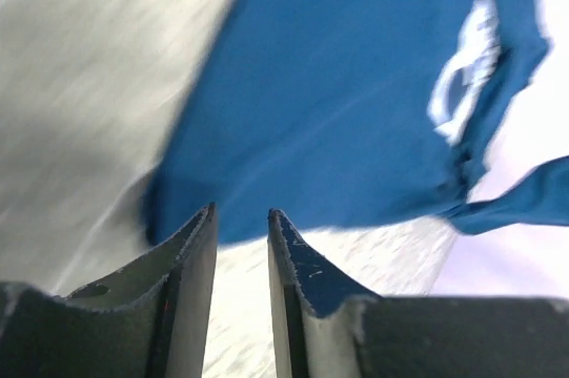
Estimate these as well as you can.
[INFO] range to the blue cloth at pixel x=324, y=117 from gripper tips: 110 millimetres
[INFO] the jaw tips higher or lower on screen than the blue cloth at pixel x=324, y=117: lower
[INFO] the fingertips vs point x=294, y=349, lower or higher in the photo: higher
